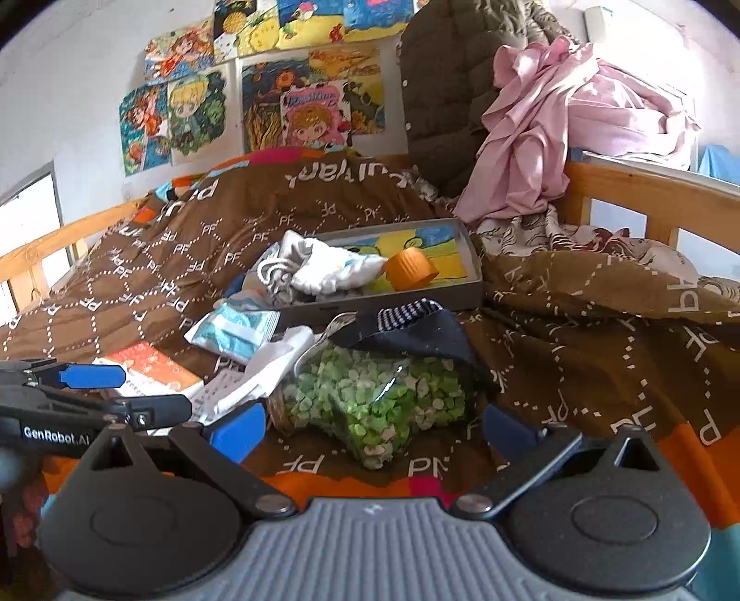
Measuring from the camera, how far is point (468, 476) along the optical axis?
0.689 ft

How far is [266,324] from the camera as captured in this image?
40.1 cm

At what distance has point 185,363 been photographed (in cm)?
37.4

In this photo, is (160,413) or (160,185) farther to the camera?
(160,185)

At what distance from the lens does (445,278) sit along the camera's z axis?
1.556 feet

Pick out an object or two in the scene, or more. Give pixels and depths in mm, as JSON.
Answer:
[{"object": "wooden bed rail", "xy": [638, 194], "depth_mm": 331}, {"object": "dark navy striped sock", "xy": [416, 328], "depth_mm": 249}]

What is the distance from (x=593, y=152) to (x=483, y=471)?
21.50 inches

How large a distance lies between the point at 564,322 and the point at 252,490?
11.34 inches

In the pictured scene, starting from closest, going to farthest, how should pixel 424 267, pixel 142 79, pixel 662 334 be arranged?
pixel 662 334
pixel 424 267
pixel 142 79

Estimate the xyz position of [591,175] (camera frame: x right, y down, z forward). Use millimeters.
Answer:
(337, -225, 419)

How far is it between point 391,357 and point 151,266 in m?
0.584

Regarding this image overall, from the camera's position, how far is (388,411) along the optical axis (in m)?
0.236

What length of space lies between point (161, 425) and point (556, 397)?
268mm

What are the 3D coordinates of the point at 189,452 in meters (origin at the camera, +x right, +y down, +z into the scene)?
(-0.045, 0.032, 0.070)

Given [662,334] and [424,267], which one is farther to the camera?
[424,267]

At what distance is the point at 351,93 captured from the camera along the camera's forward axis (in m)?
1.056

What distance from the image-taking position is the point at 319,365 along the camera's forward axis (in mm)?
284

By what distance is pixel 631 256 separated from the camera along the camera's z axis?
264 millimetres
